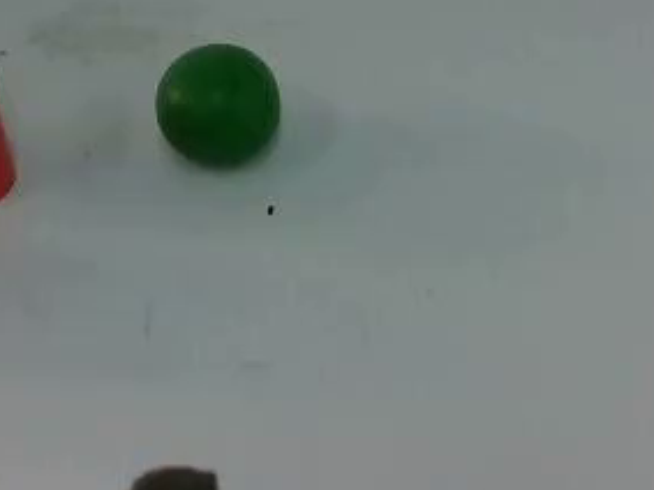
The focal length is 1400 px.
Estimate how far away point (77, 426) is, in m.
0.44
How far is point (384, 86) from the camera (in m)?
0.53
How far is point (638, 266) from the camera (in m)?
0.48
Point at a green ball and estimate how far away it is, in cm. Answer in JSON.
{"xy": [218, 105], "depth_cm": 48.4}
